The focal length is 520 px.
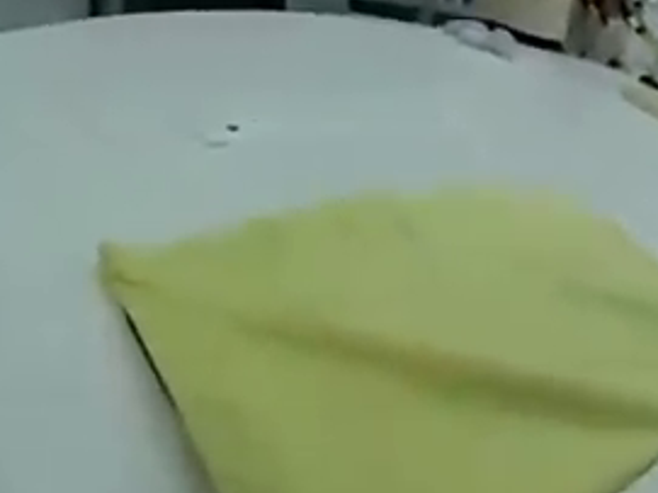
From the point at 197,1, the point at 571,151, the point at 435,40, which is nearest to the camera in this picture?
the point at 571,151

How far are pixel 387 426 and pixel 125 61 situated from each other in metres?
0.532

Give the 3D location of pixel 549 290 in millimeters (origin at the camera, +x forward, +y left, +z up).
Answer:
(285, -131, -23)

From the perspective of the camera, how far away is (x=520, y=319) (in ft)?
0.845

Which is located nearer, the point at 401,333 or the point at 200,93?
the point at 401,333

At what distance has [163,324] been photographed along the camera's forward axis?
0.203m

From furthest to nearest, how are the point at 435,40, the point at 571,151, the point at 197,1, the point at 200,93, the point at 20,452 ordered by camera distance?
the point at 197,1 > the point at 435,40 > the point at 571,151 > the point at 200,93 > the point at 20,452

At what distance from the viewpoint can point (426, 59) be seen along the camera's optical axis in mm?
791

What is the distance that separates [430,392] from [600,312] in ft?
0.471

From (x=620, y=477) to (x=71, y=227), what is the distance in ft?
1.004

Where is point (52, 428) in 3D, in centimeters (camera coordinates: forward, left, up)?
(16.2, 10.3, -6.3)

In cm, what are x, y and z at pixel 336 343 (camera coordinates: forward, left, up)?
(21.6, -0.3, -4.1)

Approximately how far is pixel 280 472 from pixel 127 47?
24.39 inches

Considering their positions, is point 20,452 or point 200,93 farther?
point 200,93

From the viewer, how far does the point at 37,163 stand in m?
0.323

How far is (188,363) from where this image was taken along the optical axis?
7.46 inches

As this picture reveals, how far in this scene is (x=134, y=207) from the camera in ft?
0.956

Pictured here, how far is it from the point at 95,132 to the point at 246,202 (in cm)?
16.3

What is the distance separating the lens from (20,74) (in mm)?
499

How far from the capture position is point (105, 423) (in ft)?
0.554

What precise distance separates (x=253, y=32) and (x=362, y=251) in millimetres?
601

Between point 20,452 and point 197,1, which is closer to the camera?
point 20,452

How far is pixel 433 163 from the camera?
0.414m
